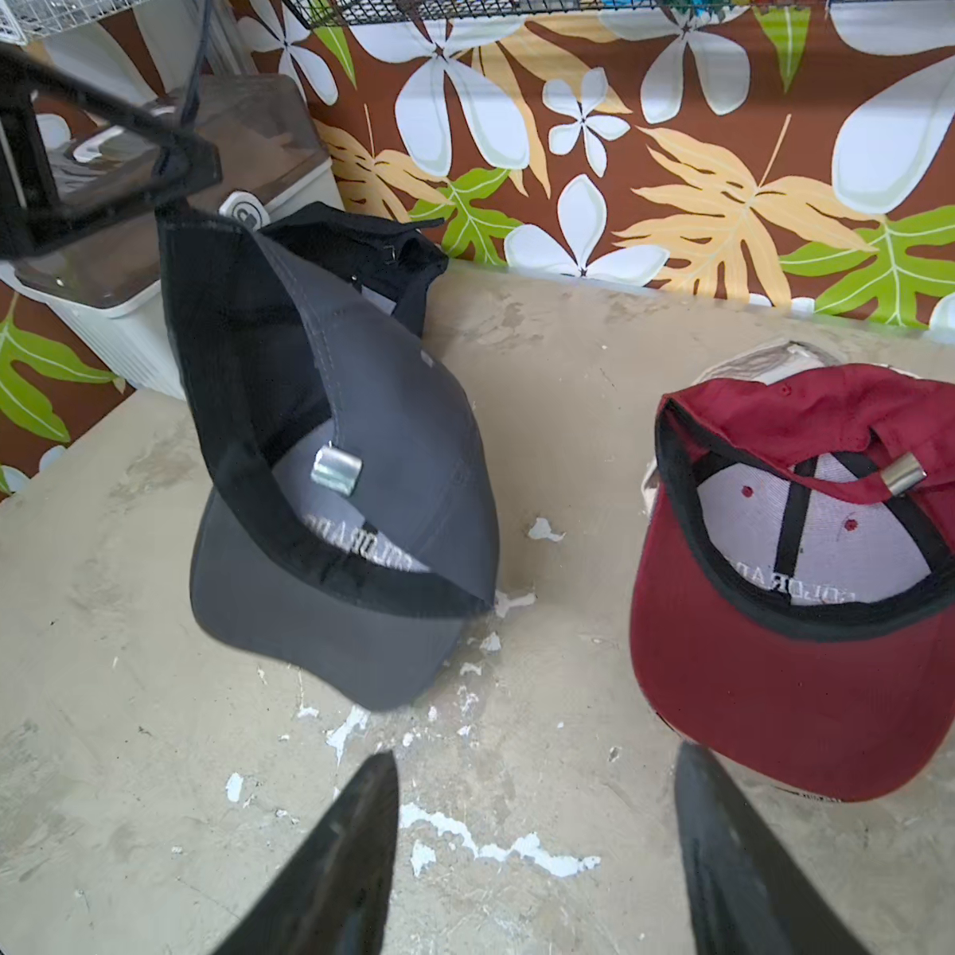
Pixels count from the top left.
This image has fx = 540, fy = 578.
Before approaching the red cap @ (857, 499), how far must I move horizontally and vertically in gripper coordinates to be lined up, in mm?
right by 196; down by 70
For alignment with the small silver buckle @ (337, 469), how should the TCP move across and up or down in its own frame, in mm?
left by 99; down by 28
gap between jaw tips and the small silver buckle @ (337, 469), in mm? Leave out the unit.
203
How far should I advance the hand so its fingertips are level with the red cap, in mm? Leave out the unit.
227
